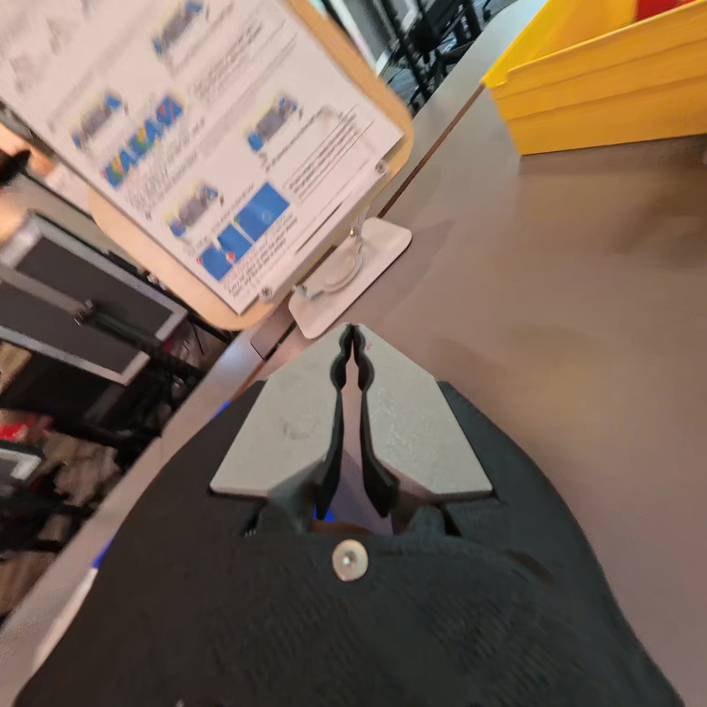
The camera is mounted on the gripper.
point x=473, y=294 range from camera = 31.5 centimetres
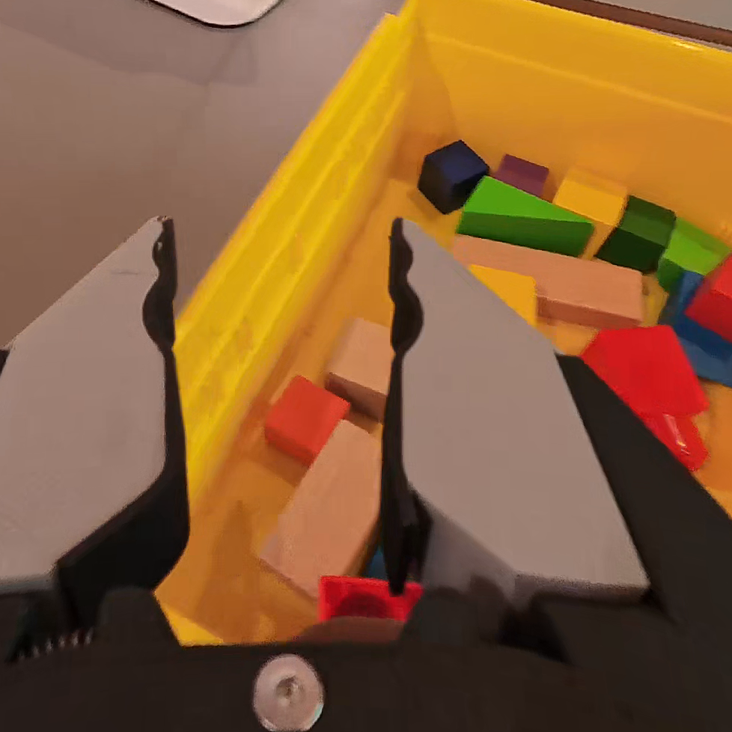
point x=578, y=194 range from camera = 31.4 centimetres
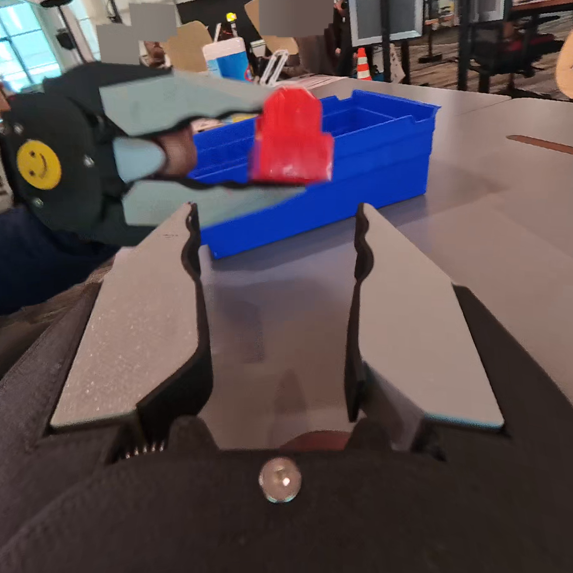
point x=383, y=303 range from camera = 8.7 centimetres
